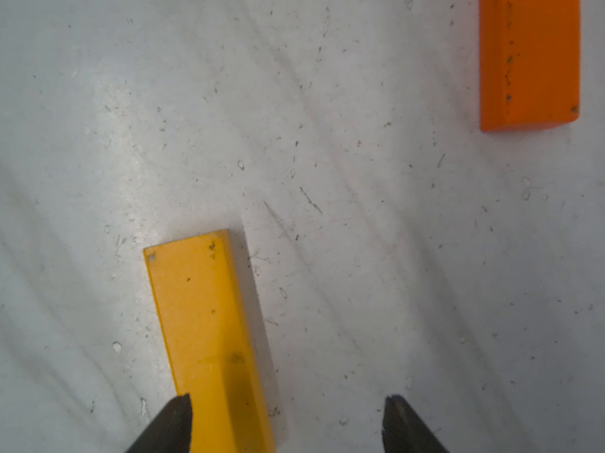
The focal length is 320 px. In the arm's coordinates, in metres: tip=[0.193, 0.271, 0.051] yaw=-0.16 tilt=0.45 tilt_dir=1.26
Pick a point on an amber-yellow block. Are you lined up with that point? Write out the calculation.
Amber-yellow block: at (210, 356)
Where the gripper would land: (281, 359)
Gap right in the picture ≈ -0.026 m
Gap up in the picture ≈ 0.007 m
Picture right, in the arm's axes = (cos(yaw), sin(yaw)) = (cos(-0.16), sin(-0.16)) = (0.987, -0.159)
Picture up, in the arm's axes = (-sin(yaw), cos(yaw)) = (0.159, 0.987)
Move = gap right · picture right + gap up · picture up = -0.026 · (0.987, -0.159) + 0.007 · (0.159, 0.987) = (-0.025, 0.011) m
Target = tip + move = (0.193, 0.271) + (-0.025, 0.011) = (0.168, 0.282) m
Length of the move = √((-0.025)² + 0.011²) = 0.027 m
Lined up (within 0.02 m)? 0.027 ≥ 0.02, so no
